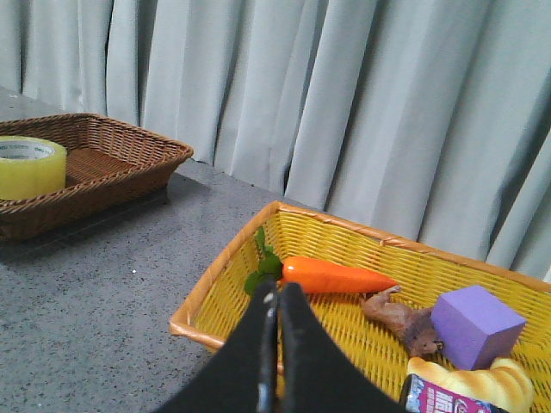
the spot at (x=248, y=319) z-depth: 9.0 centimetres
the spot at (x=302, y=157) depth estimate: 72.8 centimetres
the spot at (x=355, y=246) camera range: 53.9 centimetres
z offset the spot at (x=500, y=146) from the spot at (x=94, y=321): 21.9 centimetres
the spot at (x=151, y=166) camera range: 58.9 centimetres
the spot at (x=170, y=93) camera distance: 81.5 centimetres
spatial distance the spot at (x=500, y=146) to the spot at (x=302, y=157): 30.2 centimetres
